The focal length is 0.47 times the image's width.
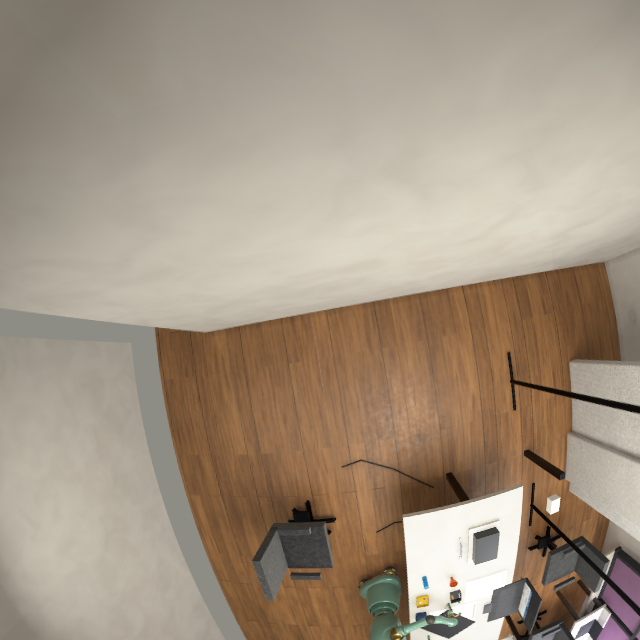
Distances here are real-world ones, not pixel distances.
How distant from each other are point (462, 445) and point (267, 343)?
2.191 m

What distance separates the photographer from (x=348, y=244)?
114.1 cm

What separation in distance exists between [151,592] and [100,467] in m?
1.684

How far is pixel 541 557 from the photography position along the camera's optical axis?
85.82 inches

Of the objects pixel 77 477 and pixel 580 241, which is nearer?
pixel 580 241

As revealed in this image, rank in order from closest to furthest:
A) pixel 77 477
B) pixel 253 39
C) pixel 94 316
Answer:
pixel 253 39
pixel 94 316
pixel 77 477

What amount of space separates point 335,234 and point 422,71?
694 mm

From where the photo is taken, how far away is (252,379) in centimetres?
289.5

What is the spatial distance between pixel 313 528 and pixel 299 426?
3.288 feet

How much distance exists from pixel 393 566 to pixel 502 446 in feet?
5.828

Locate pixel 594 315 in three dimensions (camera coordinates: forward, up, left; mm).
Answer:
(2397, 51, -3122)

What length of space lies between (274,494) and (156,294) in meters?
2.456

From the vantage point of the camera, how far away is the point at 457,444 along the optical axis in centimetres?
254.7

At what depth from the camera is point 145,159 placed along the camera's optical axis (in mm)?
438

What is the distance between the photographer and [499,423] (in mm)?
2498

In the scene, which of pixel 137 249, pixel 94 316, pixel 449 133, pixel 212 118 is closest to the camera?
pixel 212 118

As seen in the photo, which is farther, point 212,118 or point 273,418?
point 273,418

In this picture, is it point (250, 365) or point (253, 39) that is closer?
point (253, 39)

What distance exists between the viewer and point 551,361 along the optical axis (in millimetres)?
2458

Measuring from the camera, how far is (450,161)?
0.613 meters

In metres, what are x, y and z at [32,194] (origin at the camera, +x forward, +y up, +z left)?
(0.377, 0.261, 0.599)

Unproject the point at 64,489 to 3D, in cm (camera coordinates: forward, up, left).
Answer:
(167.1, -151.5, 228.3)

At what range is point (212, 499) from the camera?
9.354 feet
